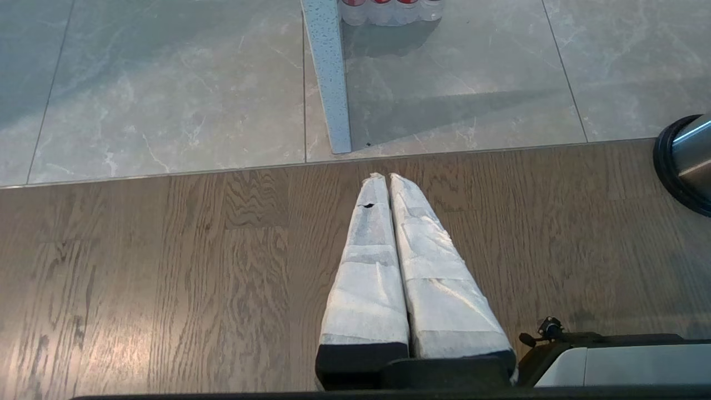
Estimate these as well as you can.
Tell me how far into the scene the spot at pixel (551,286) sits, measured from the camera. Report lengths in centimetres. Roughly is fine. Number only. 69
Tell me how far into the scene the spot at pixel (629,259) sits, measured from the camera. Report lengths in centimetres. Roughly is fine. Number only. 70
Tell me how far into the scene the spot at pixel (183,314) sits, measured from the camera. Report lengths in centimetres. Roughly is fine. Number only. 69
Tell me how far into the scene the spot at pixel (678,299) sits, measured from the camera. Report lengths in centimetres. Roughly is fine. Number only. 68
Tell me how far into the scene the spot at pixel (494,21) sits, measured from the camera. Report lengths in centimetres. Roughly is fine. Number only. 90
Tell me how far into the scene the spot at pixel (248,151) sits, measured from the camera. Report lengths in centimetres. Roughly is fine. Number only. 80
